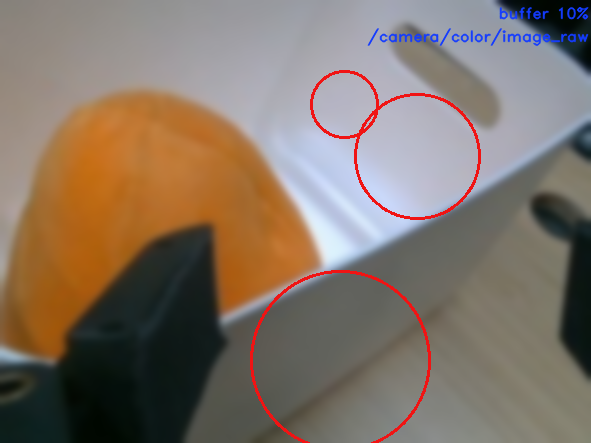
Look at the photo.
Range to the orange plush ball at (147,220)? 15.5cm
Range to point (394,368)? 29.9cm
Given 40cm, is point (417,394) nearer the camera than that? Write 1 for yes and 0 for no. 1
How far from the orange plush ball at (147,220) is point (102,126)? 3.1cm
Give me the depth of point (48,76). 26.3cm
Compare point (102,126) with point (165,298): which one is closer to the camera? Point (165,298)
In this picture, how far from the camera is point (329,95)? 36.2cm
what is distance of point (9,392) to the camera 6.7cm
